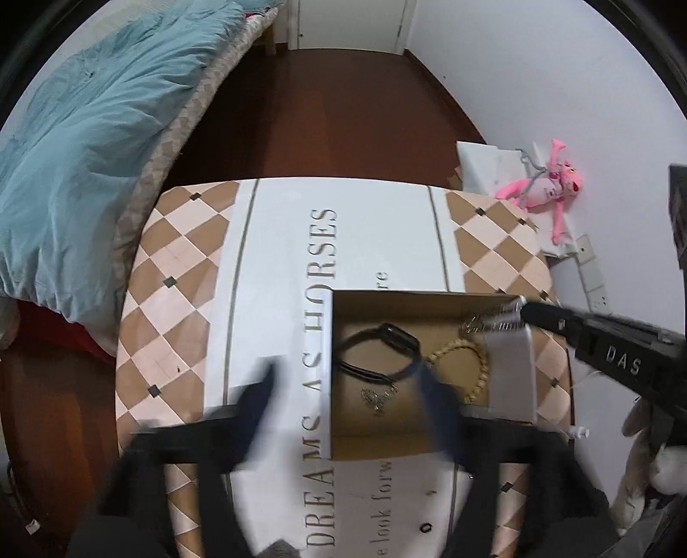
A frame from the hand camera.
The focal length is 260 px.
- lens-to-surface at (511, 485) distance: 20.1 centimetres
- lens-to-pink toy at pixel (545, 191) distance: 60.3 centimetres
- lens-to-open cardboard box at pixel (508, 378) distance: 21.1 centimetres
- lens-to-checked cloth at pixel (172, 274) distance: 25.1 centimetres
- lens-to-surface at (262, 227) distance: 28.2 centimetres
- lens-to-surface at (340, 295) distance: 19.8 centimetres
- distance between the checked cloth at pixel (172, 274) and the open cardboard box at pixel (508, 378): 37.1 centimetres
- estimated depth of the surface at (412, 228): 30.1 centimetres
